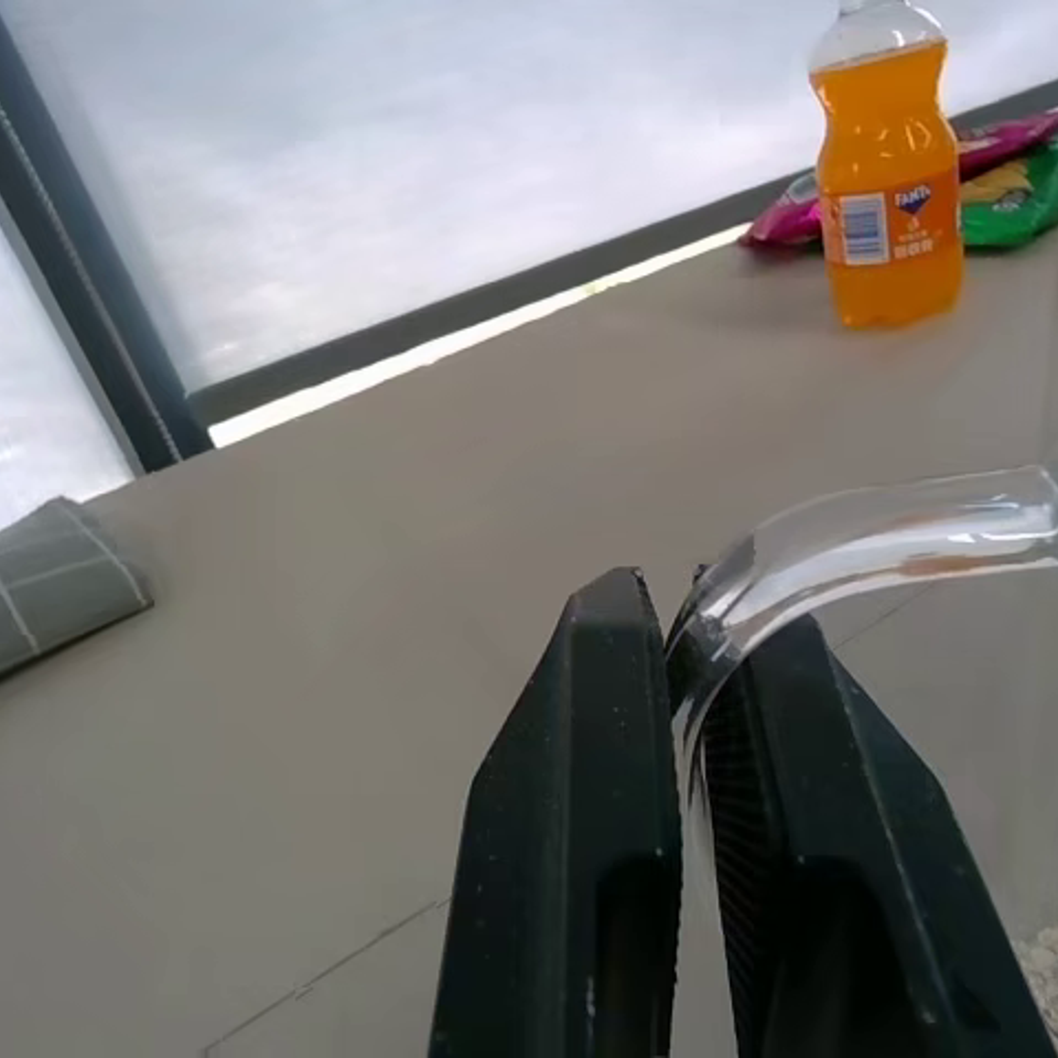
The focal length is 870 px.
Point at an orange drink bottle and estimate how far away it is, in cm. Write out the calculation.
Pixel: (889, 164)
Edges: (819, 166), (955, 157)
Span in pixels = sqrt((955 - 819)^2 + (166 - 157)^2) = 136 px
Actual span ≈ 5.8 cm
Distance = focal length * actual span / span in pixels = 870 * 5.8 / 136 = 37.1 cm
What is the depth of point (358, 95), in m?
0.632
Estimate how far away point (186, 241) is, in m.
0.615
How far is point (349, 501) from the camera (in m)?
0.389
